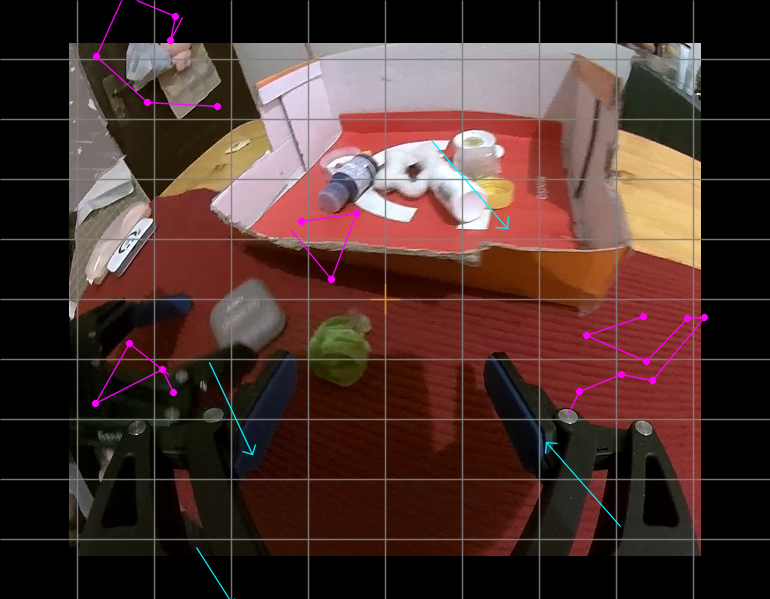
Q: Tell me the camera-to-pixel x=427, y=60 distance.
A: 8.5 in
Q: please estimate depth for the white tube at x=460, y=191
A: 6.9 in
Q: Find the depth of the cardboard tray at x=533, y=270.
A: 4.7 in
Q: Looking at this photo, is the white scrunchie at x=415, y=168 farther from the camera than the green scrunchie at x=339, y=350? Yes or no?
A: yes
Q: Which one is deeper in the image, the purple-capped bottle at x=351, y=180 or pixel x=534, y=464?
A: the purple-capped bottle at x=351, y=180
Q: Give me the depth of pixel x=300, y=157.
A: 10.9 in
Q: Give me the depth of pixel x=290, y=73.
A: 8.4 in
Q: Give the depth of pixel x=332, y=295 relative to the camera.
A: 7.2 in
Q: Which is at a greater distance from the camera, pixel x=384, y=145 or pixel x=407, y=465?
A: pixel x=384, y=145
